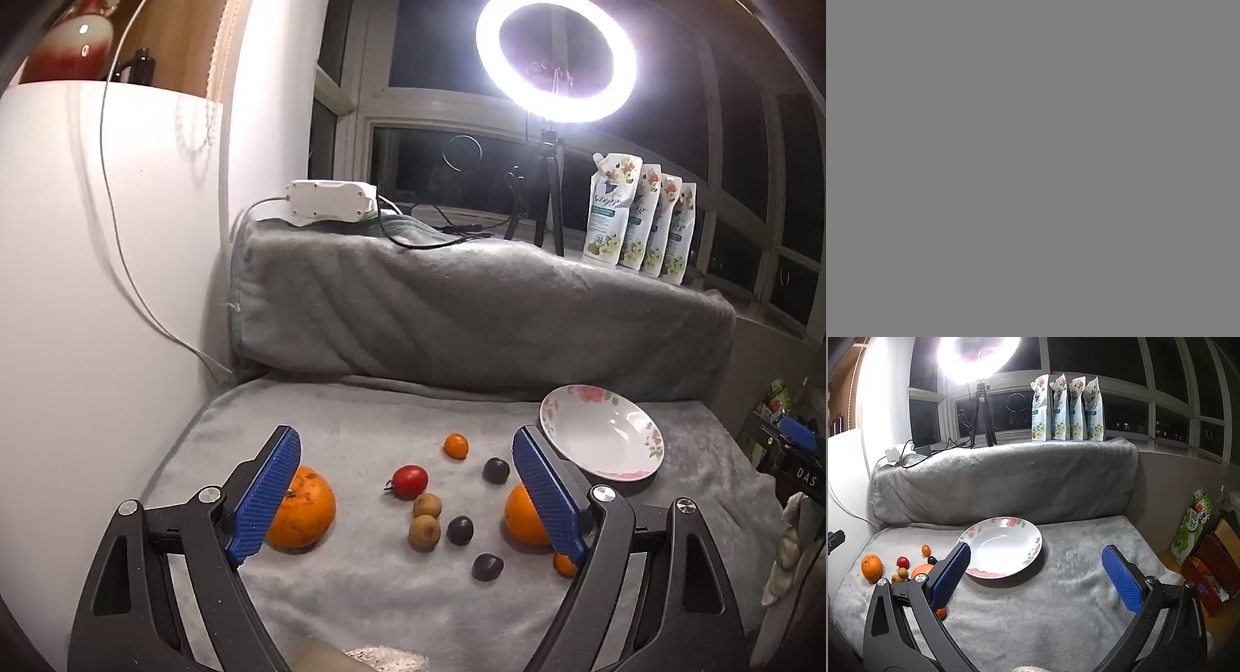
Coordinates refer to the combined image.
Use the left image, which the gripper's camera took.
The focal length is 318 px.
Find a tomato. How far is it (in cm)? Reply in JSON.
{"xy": [410, 480], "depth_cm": 27.0}
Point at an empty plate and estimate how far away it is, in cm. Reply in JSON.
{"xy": [602, 440], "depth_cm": 34.1}
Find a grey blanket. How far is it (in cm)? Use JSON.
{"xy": [361, 594], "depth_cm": 18.3}
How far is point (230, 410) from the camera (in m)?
0.350
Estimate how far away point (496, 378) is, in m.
0.410
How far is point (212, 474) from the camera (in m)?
0.262
